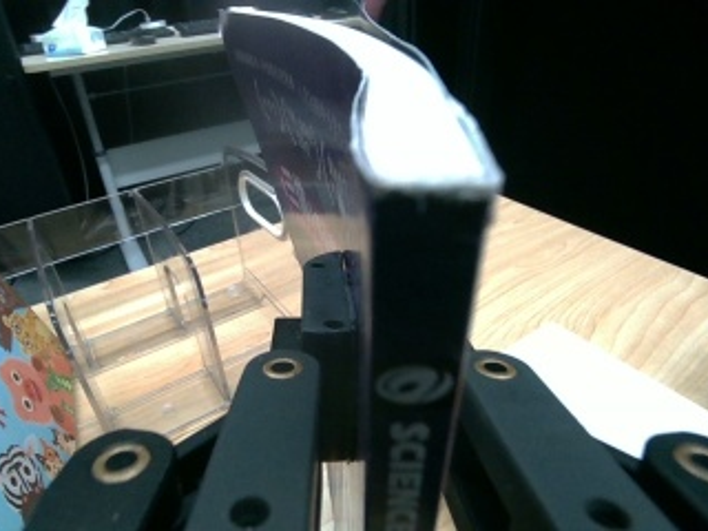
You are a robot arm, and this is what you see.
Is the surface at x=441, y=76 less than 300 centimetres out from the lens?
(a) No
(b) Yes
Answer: b
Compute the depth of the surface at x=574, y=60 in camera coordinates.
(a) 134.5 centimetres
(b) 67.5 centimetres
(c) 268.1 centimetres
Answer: a
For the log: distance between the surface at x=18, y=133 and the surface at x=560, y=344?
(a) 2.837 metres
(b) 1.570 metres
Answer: b
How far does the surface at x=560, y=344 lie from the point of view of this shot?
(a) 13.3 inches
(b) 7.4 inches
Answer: a
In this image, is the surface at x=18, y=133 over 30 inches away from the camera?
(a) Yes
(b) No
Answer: a
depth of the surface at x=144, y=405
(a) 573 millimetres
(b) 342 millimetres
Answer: b
